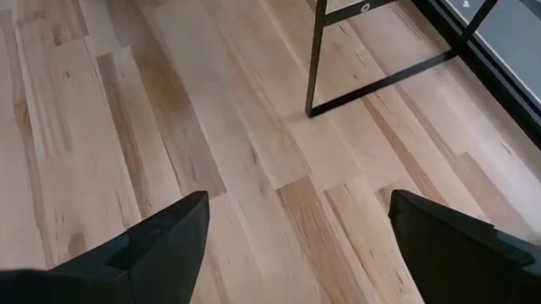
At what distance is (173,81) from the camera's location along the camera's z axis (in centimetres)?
38.0

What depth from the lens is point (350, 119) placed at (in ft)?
1.165

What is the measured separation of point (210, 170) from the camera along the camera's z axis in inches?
13.25

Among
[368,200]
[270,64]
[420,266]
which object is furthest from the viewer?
[270,64]

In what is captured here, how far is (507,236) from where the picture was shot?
71mm

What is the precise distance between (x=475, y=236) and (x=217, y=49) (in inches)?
14.75

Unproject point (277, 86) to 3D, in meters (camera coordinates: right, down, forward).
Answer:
(0.009, -0.077, 0.375)

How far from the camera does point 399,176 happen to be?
329 mm

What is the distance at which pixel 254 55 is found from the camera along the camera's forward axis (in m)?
0.392

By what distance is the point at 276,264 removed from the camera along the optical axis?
299 millimetres

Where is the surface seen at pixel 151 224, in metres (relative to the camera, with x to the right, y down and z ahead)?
(-0.029, 0.018, 0.079)

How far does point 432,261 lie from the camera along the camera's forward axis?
82mm

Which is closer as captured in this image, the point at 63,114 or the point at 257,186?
the point at 257,186

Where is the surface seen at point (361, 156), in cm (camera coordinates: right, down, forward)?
(9.7, 0.5, 33.8)

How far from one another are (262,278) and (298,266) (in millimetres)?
35

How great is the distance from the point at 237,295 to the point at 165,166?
0.149 meters

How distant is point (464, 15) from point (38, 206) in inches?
20.60

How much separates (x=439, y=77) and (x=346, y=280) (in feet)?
0.846

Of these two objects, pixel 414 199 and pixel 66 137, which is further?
pixel 66 137

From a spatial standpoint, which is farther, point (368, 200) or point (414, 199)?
point (368, 200)

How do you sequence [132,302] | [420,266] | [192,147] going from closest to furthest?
[132,302] → [420,266] → [192,147]

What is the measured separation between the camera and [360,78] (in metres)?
0.376

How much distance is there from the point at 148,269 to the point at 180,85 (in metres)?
0.339
